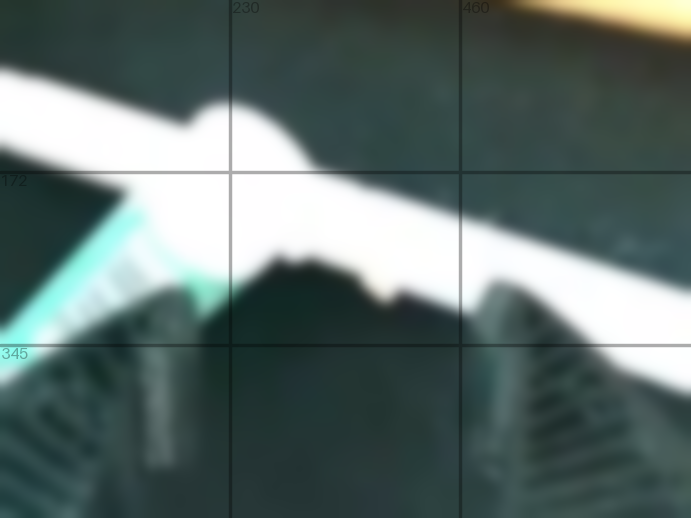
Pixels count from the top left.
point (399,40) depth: 18.3cm
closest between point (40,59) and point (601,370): point (601,370)
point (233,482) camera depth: 19.9cm
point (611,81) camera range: 17.5cm
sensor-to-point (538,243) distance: 17.7cm
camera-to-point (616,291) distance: 16.6cm
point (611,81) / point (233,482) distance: 9.5cm
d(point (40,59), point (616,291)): 11.2cm
